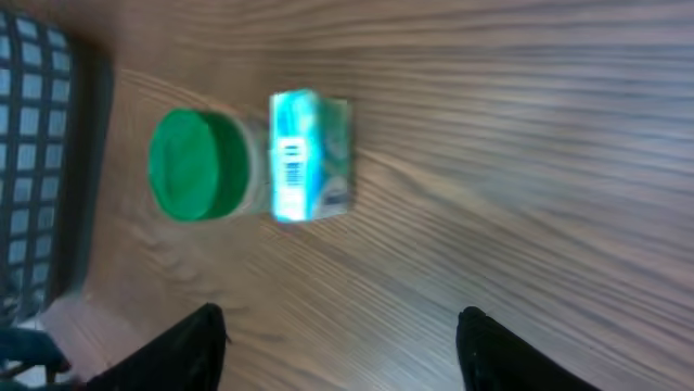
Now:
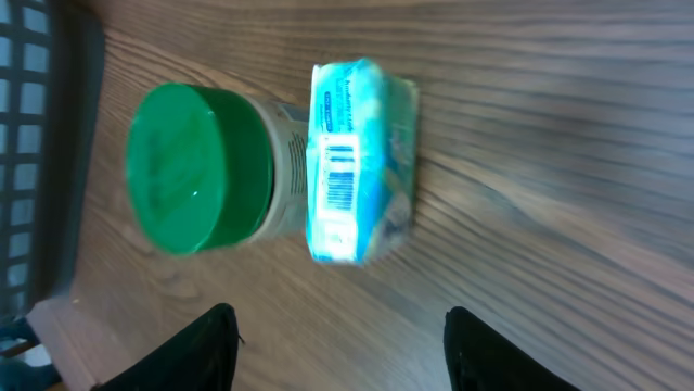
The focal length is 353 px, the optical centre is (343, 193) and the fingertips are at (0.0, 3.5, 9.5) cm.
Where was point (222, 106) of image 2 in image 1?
[215, 122]
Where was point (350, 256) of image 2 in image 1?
[301, 216]
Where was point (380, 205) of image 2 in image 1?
[319, 182]
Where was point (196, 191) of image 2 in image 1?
[198, 179]
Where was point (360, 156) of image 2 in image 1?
[305, 152]
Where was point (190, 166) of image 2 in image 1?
[194, 163]
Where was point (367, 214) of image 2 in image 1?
[310, 188]
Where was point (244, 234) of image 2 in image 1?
[232, 206]
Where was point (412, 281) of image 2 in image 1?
[352, 241]
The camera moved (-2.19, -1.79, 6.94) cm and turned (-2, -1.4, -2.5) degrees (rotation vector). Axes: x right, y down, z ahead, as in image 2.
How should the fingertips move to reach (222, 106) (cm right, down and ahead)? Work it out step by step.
Match in image 1: (215, 122)
Lens distortion: small
Corrected for the turn = (215, 122) rotated by (2, 1.4, 2.5) degrees = (227, 104)
Shift in x = 227 - 222 = 5 px, too small to triangulate
Estimated depth: about 12.5 cm
Right of the camera = (x - centre x) * depth / focal length = (222 - 343) * 12.5 / 353 = -4.3 cm
Down from the camera = (y - centre y) * depth / focal length = (106 - 193) * 12.5 / 353 = -3.1 cm
From the fingertips = (right, down, depth) - fingertips = (-4.3, -3.1, 12.5) - (0.0, 3.5, 9.5) = (-4.3, -6.6, 3.0) cm
Is that point where the fingertips would close? no
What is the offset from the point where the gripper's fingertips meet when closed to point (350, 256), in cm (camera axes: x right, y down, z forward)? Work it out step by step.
Match in image 1: (301, 216)
Lens distortion: small
Corrected for the turn = (301, 216) rotated by (2, 1.4, 2.5) degrees = (309, 202)
Shift in y = 202 - 256 = -54 px
Pixels from centre = 202 - 193 = 9 px
Depth = (focal length * move down - pixels from centre * move ahead) / shift = (353 * (-1.79) - 9 * 6.94) / (-54) = (-631.87 - 62.46) / (-54) = -694.33 / (-54) = 12.9 cm
Right of the camera = (x - centre x) * depth / focal length = (350 - 343) * 12.9 / 353 = 0.3 cm
Down from the camera = (y - centre y) * depth / focal length = (256 - 193) * 12.9 / 353 = 2.3 cm
From the fingertips = (right, down, depth) - fingertips = (0.3, 2.3, 12.9) - (0.0, 3.5, 9.5) = (0.3, -1.2, 3.4) cm
Is that point where the fingertips would close? no
